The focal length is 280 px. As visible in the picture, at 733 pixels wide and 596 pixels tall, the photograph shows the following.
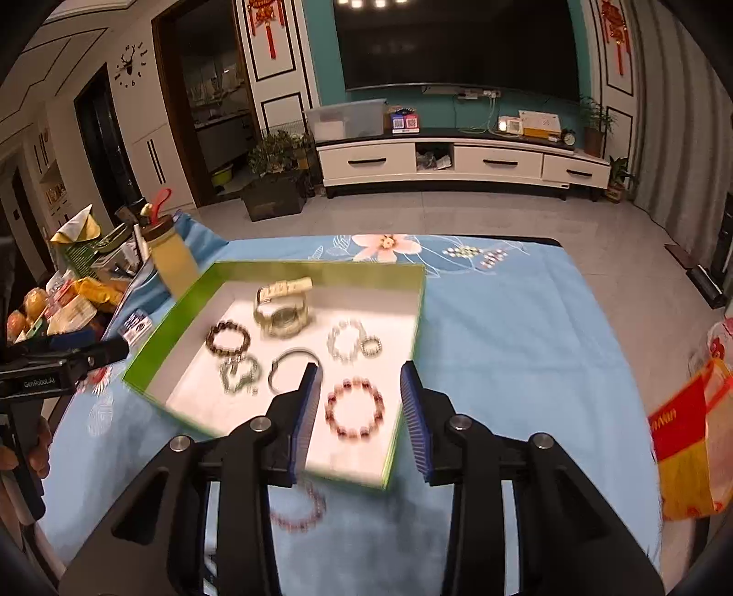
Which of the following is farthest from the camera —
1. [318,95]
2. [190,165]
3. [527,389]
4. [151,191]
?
[151,191]

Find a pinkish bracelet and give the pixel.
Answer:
(316, 504)

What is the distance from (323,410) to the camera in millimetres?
243

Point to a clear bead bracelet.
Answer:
[330, 342]

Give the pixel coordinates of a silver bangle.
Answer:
(293, 351)

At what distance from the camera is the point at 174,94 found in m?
1.59

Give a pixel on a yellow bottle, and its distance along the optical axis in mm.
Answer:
[172, 262], 380 mm

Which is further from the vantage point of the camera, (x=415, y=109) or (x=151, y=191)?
(x=151, y=191)

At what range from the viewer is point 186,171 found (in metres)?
2.07

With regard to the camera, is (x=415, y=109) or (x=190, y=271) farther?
(x=415, y=109)

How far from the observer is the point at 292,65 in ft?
4.60

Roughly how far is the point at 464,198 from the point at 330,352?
161.0 centimetres

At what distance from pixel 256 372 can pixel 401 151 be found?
1596 mm

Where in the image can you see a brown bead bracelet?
(227,338)

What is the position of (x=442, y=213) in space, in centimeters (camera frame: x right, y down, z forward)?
(44.3, -46.7, 146.5)

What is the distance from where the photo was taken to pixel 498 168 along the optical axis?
1.47m

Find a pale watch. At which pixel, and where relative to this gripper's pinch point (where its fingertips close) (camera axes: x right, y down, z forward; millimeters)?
(280, 312), offset (-99, -20, 199)

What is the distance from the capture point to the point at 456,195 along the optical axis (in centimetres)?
163.3

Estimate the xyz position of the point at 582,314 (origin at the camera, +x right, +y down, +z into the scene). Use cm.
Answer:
(28.0, 2.0, 27.7)

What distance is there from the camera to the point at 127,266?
0.43 meters

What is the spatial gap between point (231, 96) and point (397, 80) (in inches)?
114.21

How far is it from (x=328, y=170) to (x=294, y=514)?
179.4 cm

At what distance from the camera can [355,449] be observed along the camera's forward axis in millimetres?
211
